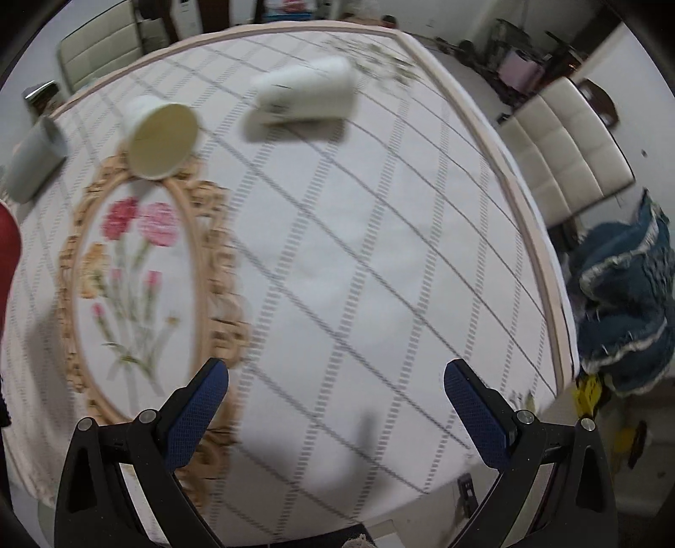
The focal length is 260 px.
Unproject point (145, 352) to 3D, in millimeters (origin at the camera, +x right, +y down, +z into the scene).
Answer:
(-148, 51, 158)

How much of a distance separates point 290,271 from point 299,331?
0.147 feet

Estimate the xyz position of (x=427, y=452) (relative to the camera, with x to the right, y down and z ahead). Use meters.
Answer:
(0.078, 0.140, 0.178)

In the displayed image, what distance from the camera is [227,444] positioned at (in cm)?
15.6

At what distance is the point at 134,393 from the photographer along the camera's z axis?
149 mm

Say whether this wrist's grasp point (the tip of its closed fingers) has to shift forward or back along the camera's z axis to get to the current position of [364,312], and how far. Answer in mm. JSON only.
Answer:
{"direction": "forward", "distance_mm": 64}

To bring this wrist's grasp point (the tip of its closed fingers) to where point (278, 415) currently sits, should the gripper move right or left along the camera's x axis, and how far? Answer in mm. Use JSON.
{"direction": "left", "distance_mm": 42}

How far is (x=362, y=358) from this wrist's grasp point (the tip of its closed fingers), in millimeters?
62

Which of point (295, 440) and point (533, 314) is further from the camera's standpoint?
point (533, 314)

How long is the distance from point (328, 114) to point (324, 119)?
27 millimetres

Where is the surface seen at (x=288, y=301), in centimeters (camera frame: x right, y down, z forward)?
(-3.4, 1.0, 18.6)

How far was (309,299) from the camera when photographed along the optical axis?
0.189 metres

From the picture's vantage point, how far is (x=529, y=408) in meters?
0.202

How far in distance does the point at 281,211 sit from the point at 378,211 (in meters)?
0.081

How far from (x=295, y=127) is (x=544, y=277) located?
32.3 centimetres

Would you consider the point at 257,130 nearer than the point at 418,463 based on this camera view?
No

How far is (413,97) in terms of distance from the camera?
262mm

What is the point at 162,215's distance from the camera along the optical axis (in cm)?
18.1

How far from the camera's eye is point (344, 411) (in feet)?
0.577

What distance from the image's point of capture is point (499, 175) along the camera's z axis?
0.256 m

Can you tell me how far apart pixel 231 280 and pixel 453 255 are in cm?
18.8

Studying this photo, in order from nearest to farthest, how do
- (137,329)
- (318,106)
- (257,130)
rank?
(137,329)
(318,106)
(257,130)

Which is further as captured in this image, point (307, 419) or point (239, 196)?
point (239, 196)

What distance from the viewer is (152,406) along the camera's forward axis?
150mm

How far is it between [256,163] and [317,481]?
0.884 feet

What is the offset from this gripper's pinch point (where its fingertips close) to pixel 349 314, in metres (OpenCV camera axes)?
(0.009, -0.016, 0.062)

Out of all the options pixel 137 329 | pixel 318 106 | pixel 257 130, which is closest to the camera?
pixel 137 329
